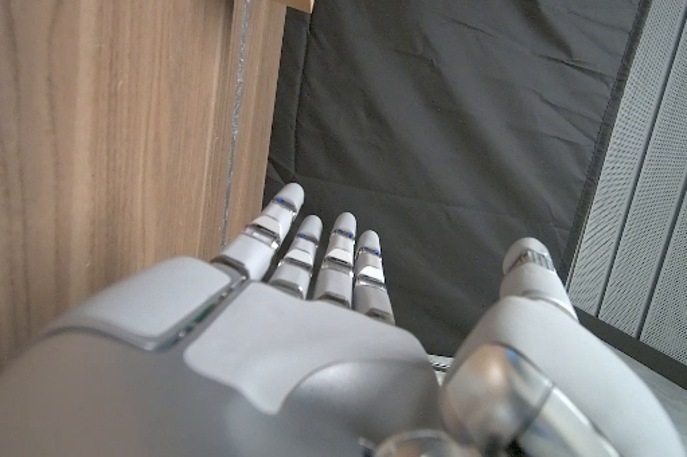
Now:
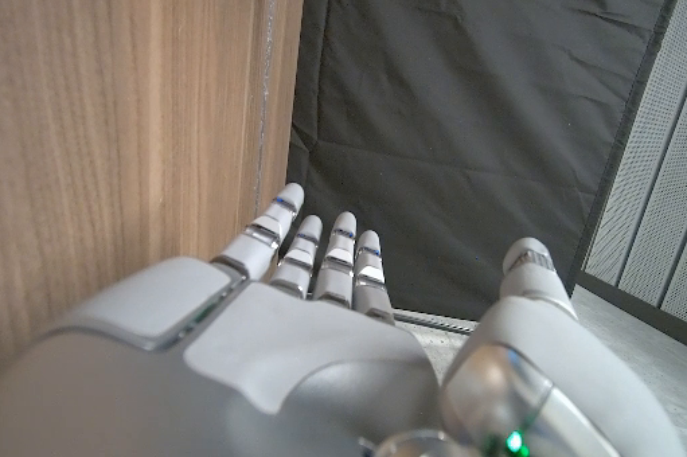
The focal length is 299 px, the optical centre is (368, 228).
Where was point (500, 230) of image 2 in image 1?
[479, 265]
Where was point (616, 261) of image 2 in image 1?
[594, 292]
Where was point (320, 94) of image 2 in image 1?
[298, 129]
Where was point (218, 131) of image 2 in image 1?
[171, 177]
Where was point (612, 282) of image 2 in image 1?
[591, 312]
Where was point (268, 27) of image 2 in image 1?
[238, 68]
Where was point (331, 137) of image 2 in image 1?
[309, 171]
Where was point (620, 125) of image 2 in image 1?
[591, 164]
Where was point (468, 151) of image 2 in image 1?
[446, 186]
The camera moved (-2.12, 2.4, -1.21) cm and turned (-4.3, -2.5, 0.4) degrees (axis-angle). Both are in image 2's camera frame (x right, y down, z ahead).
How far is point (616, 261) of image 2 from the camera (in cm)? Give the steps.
Match in image 1: (594, 292)
Lens distortion: small
Without the rotation = (594, 292) rotated by (4.3, 2.5, -0.4) degrees = (612, 269)
Disparity in y = 269 - 261 = 8 px, too small to triangulate
Depth by eye ≈ 143.0 cm
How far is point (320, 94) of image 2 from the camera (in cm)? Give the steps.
Match in image 1: (298, 129)
Lens distortion: small, but non-square pixels can throw off triangulation
Depth by eye ≈ 66.3 cm
